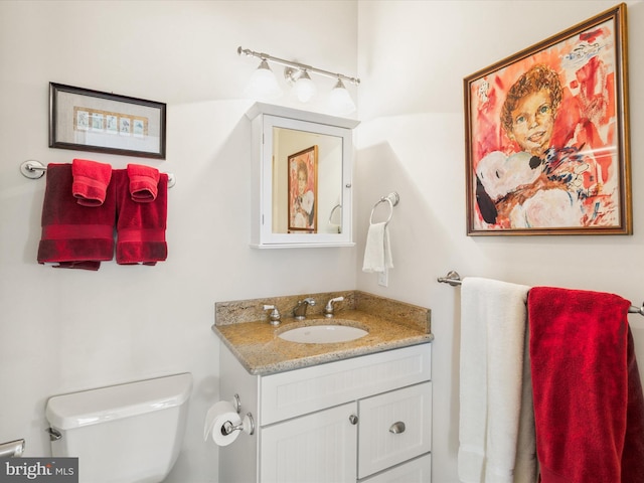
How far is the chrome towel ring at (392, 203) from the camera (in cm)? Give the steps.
Opposite edges: (397, 192), (370, 224)
Physical size ≈ 20.2 cm
Size in pixels = sqrt((397 - 370)^2 + (224 - 192)^2) = 42 px
Focal length ≈ 350 px
Depth = focal length * physical size / size in pixels = 350 * 20.2 / 42 = 168.3 cm
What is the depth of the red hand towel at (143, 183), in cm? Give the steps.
Opposite edges: (143, 164), (143, 202)
Physical size ≈ 14.1 cm
Size in pixels = 202 - 164 = 38 px
Depth = focal length * physical size / size in pixels = 350 * 14.1 / 38 = 129.9 cm
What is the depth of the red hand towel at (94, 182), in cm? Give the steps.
Opposite edges: (91, 160), (91, 206)
Physical size ≈ 16.0 cm
Size in pixels = 206 - 160 = 46 px
Depth = focal length * physical size / size in pixels = 350 * 16.0 / 46 = 121.7 cm
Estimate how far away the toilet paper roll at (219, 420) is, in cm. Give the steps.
Opposite edges: (222, 400), (222, 446)
Physical size ≈ 15.9 cm
Size in pixels = 446 - 400 = 46 px
Depth = focal length * physical size / size in pixels = 350 * 15.9 / 46 = 121.0 cm
